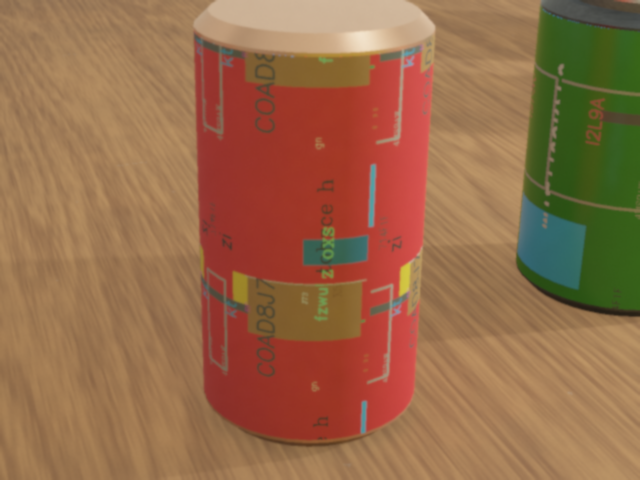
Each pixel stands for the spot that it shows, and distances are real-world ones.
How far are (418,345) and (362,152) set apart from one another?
0.114 m

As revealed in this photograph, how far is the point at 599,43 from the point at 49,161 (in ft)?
0.952

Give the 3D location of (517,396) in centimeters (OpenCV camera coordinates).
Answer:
(6.3, 5.0, 35.2)

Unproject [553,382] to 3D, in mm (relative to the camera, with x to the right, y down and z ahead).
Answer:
(76, 46, 360)

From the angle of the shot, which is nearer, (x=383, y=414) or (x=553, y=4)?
(x=383, y=414)

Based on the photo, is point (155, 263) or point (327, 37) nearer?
point (327, 37)

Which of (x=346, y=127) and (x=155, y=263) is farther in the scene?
(x=155, y=263)

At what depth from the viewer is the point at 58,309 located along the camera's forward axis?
40.2 centimetres

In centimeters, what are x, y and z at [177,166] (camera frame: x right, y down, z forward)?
(-7.0, -3.6, 54.4)

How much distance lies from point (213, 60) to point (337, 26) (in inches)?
1.31

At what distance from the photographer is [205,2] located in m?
0.908

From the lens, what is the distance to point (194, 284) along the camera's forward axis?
1.387 ft

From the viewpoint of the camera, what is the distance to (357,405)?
0.318 meters

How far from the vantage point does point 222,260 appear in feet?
1.010

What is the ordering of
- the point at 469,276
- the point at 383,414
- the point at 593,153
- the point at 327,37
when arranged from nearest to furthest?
1. the point at 327,37
2. the point at 383,414
3. the point at 593,153
4. the point at 469,276

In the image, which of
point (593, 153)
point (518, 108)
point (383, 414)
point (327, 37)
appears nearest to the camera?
point (327, 37)

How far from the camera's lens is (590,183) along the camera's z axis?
1.265 ft

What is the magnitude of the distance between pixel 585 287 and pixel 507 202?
4.44 inches

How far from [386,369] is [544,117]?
4.98 inches

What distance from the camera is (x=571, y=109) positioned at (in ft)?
1.254

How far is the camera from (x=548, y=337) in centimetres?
38.9

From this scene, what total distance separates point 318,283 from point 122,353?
0.103 metres

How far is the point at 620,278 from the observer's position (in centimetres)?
39.4
